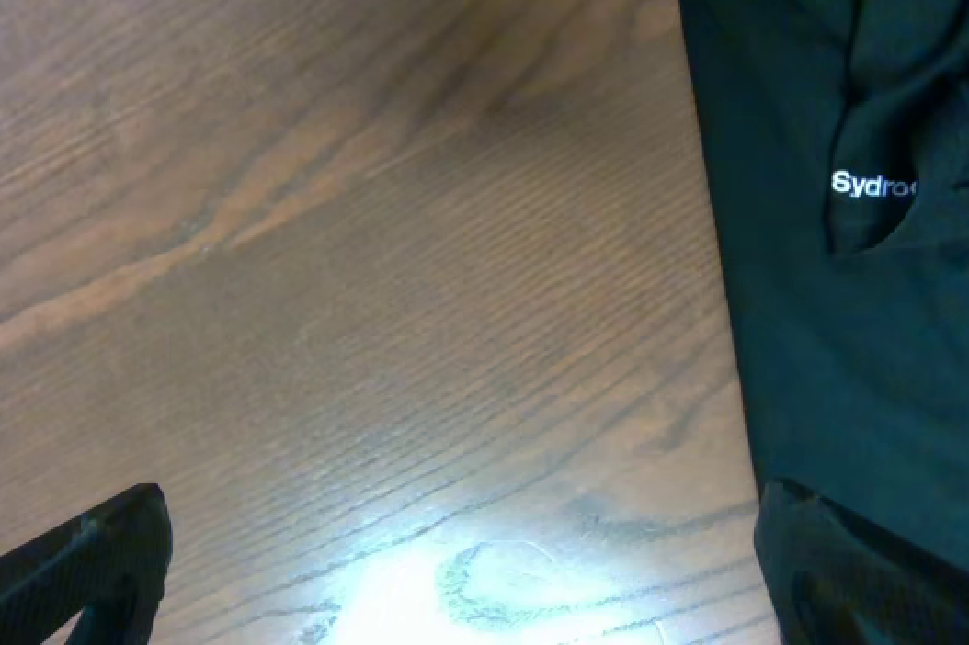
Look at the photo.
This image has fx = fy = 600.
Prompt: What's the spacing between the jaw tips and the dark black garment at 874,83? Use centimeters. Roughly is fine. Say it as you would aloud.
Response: twenty-eight centimetres

